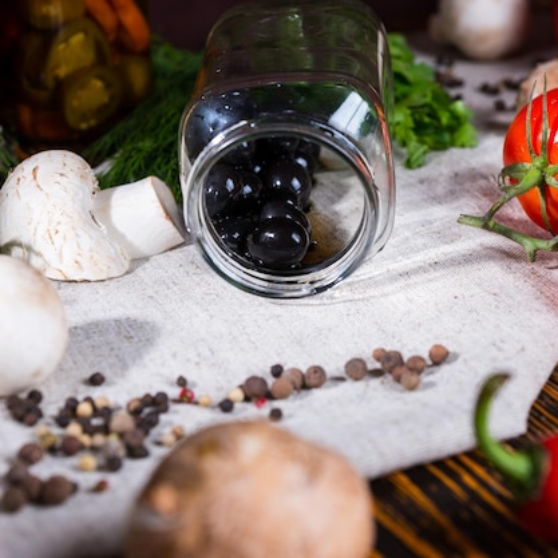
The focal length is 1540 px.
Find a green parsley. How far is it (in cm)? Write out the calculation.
Pixel: (424, 109)
Endpoints: (390, 34), (443, 149)
Size in pixels = √((443 − 390)² + (149 − 34)²) = 127 px
Physical size ≈ 5.0 cm
Distance from the camera = focal length × physical size / size in pixels = 1540 × 5.0 / 127 = 60.6 cm
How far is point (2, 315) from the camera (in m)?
0.449
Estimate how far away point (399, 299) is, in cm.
51.1
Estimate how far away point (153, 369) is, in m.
0.477
